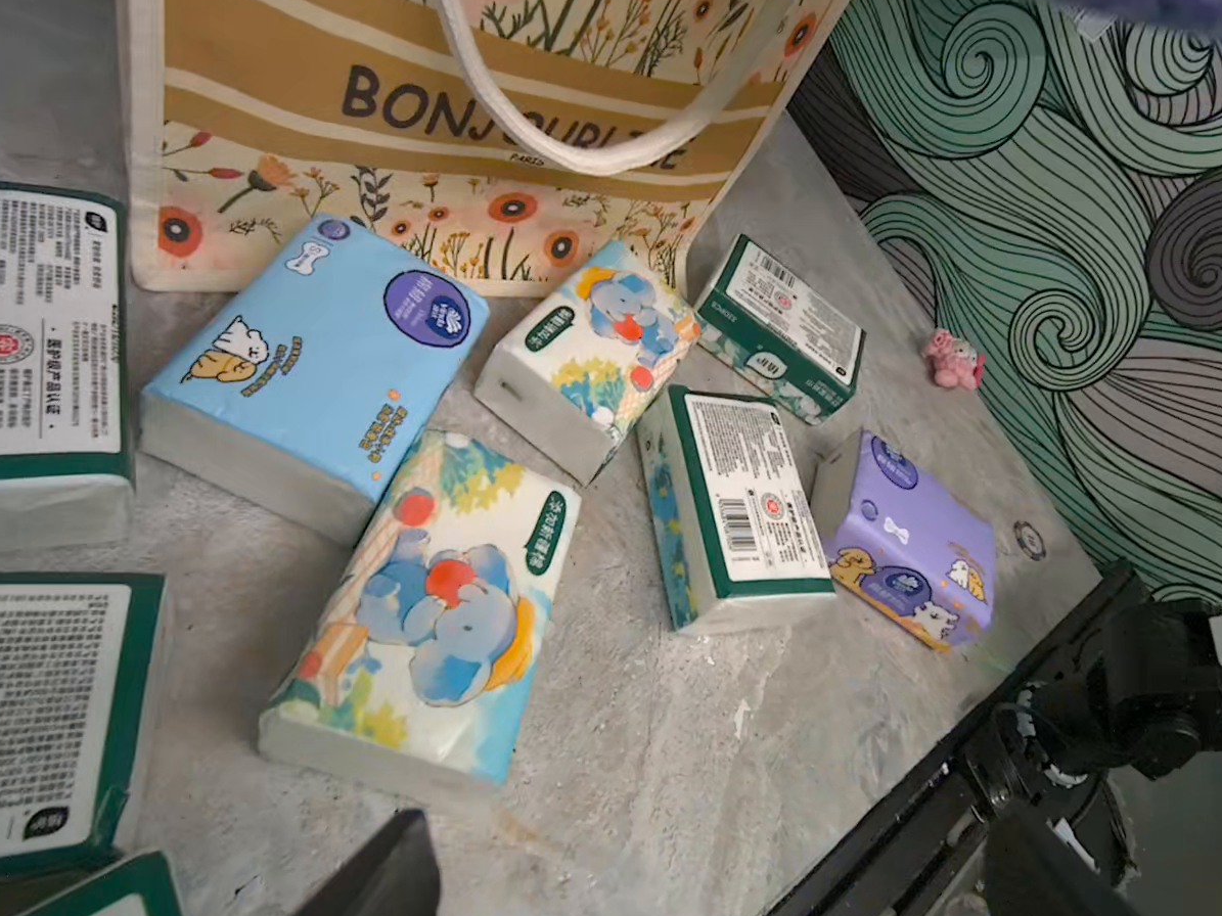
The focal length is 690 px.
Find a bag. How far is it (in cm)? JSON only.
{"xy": [379, 20], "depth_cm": 30.1}
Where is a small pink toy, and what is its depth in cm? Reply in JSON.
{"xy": [953, 358], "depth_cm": 72.9}
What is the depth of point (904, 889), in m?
0.416
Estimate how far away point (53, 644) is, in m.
0.225
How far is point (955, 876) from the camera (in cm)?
43.2
